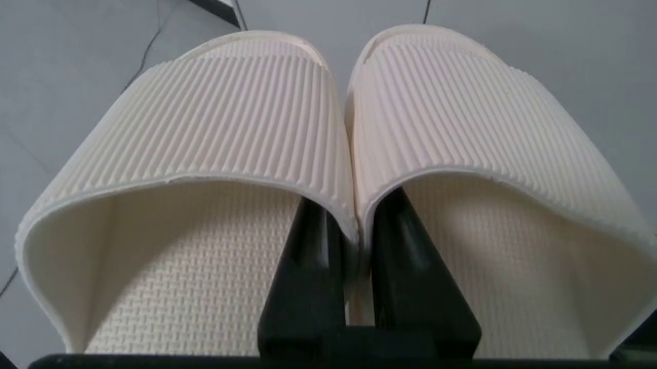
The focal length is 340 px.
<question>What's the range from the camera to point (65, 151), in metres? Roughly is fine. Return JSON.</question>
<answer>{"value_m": 0.92}</answer>
